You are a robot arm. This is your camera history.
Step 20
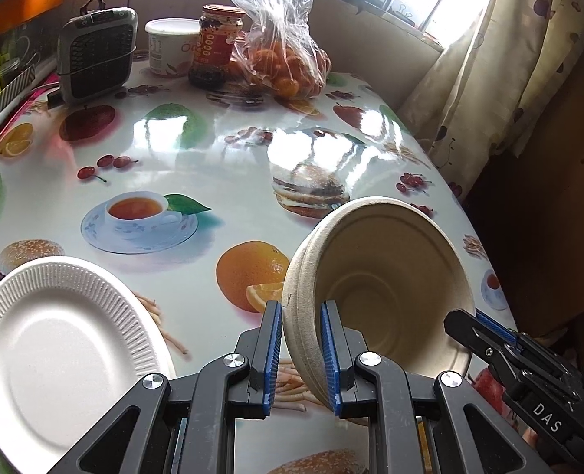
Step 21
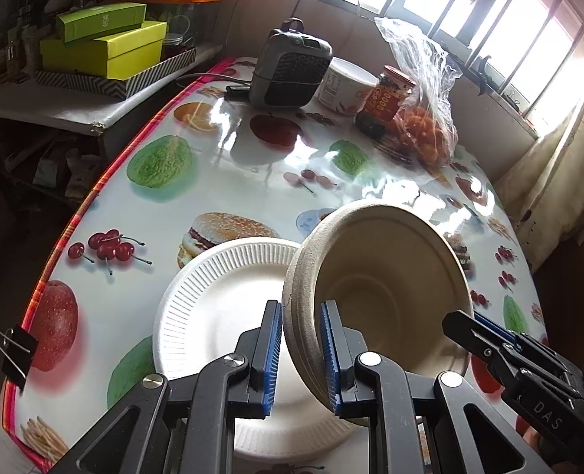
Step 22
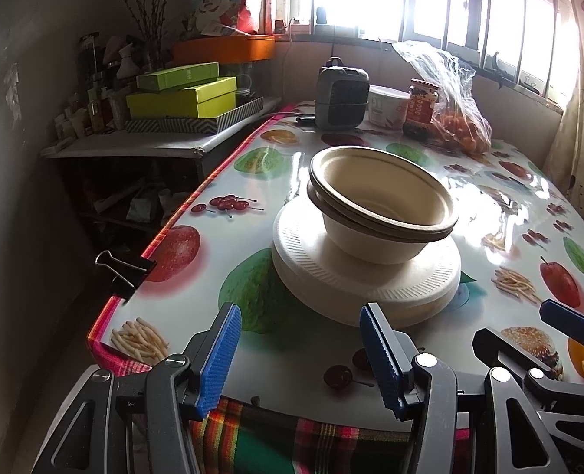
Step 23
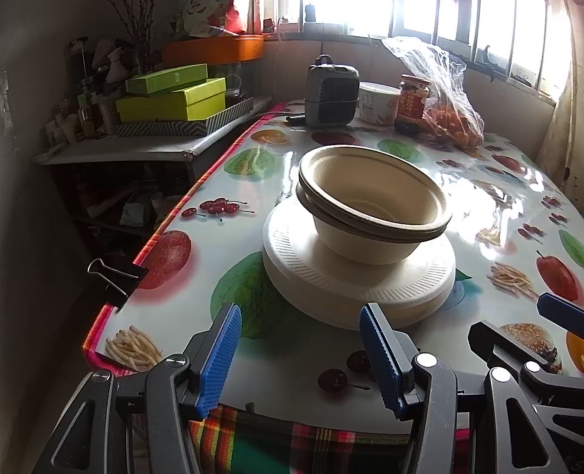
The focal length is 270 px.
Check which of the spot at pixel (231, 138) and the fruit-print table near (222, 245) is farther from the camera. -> spot at pixel (231, 138)
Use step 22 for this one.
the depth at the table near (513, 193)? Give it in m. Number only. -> 0.370
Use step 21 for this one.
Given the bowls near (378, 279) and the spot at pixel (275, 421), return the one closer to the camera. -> spot at pixel (275, 421)
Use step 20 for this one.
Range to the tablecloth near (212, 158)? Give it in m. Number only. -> 0.275
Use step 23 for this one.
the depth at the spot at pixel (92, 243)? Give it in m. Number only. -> 0.905
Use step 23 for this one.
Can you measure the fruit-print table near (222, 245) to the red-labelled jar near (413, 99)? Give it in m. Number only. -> 0.492
